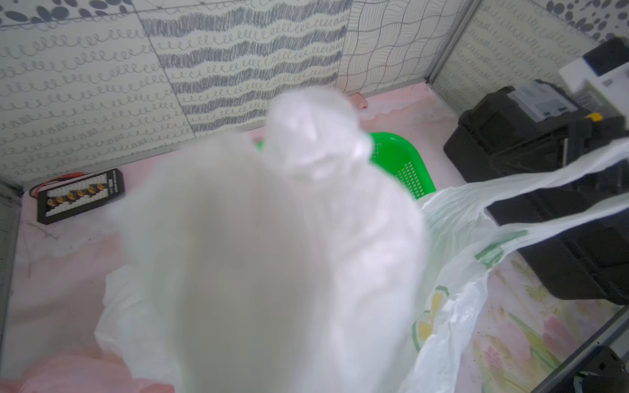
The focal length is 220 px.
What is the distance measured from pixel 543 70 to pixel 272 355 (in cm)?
79.6

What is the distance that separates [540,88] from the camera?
0.50 metres

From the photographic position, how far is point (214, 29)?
0.41m

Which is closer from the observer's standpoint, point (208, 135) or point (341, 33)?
point (341, 33)

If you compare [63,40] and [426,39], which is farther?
[426,39]

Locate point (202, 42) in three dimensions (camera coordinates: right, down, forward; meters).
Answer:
(-0.215, -0.277, 0.415)

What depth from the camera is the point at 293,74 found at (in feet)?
1.84

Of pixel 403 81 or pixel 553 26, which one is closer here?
pixel 553 26

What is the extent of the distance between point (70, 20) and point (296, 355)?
524 mm

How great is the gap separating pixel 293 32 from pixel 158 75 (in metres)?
0.29

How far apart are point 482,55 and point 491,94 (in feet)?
0.82

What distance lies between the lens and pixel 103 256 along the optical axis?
16.37 inches

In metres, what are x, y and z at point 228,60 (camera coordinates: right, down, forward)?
(-0.183, -0.271, 0.461)

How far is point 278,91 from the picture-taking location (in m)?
0.58

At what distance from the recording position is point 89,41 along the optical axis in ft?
1.12

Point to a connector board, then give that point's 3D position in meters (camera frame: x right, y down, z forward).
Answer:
[81,196], at (-0.478, -0.001, 0.443)

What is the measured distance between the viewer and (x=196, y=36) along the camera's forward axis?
402 millimetres

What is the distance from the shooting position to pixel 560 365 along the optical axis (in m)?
0.43
